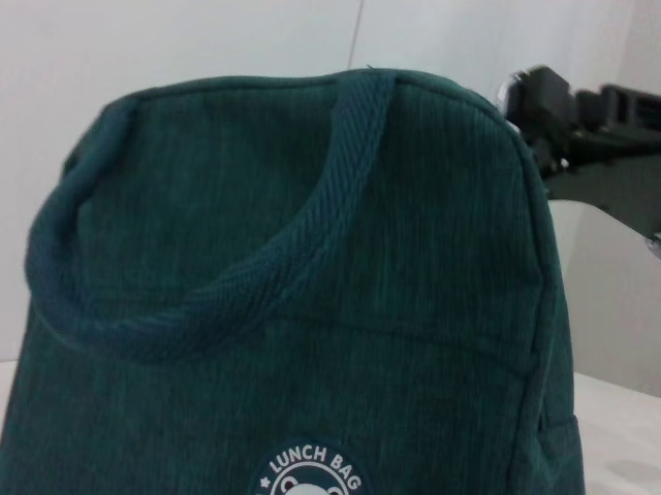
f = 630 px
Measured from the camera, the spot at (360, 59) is 69.2 centimetres away.
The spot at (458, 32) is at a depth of 85.1 centimetres.
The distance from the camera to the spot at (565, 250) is 154.6 centimetres.
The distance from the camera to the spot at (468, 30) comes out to 87.1 centimetres.
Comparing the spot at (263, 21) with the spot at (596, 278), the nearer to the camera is the spot at (263, 21).
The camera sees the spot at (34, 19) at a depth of 40.6 centimetres.
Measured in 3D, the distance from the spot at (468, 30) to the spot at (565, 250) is 83.7 centimetres.
